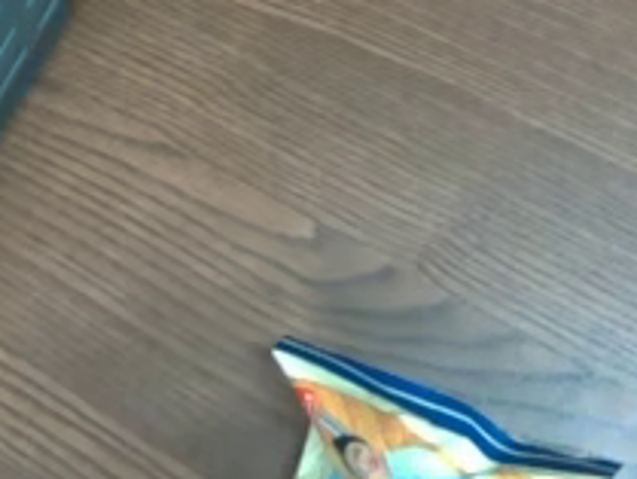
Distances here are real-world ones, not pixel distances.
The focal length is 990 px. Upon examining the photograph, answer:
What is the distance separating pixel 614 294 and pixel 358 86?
14.8 centimetres

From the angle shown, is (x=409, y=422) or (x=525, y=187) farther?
(x=525, y=187)

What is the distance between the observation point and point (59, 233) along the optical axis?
0.465 meters

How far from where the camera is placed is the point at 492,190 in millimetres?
460

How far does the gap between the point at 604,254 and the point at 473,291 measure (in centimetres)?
6.0

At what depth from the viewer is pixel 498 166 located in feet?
1.518

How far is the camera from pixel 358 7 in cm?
48.6

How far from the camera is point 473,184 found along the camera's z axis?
46.1 centimetres

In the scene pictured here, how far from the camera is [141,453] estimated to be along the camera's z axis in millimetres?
438

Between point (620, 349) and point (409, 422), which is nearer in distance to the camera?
point (409, 422)

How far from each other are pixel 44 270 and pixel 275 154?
12.2 cm

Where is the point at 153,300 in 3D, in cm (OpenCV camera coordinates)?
(-7.7, 2.7, 45.5)

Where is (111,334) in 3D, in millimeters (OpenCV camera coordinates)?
(-96, 43, 452)

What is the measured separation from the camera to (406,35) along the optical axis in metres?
0.481

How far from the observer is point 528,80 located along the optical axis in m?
0.472

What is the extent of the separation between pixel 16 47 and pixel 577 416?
11.44 inches

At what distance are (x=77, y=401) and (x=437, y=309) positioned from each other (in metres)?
0.166

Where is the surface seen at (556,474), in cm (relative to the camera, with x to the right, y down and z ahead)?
(8.4, 8.3, 37.3)

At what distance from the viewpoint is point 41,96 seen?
0.483 m
